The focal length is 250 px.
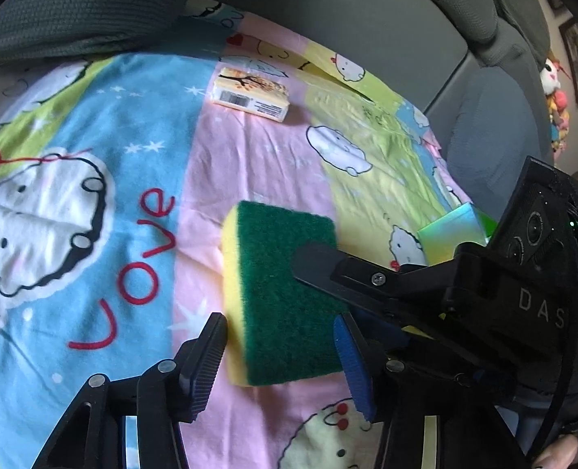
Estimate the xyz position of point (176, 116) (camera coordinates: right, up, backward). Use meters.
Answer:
(-0.086, 0.094, -0.168)

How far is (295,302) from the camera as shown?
0.110 meters

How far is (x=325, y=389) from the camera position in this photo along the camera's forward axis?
12.3 centimetres

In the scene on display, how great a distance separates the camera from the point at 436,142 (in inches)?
21.95

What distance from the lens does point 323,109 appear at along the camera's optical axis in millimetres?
287

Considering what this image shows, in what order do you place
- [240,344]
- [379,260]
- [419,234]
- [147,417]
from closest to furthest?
[147,417] → [240,344] → [379,260] → [419,234]

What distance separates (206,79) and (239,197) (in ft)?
0.494

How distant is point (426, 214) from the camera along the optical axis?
0.282m

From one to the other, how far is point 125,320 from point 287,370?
0.079 m

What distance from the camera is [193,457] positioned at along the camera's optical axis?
0.074 meters

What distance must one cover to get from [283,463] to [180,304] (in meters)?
0.100

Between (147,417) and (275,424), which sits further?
(275,424)

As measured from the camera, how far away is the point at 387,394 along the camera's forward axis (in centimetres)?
6.2

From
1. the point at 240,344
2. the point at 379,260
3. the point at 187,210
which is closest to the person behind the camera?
the point at 240,344

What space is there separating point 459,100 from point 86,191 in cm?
71.1

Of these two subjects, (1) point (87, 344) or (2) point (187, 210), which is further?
(2) point (187, 210)

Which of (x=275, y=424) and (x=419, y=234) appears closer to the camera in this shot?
(x=275, y=424)

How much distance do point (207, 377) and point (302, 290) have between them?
58mm

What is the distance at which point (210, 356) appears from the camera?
8.2cm

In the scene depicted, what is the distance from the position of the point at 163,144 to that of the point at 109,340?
0.417 feet

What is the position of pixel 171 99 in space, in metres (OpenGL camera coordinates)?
(-0.099, 0.118, -0.176)

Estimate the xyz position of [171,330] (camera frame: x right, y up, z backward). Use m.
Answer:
(-0.056, -0.045, -0.103)

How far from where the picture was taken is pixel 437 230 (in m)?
0.219
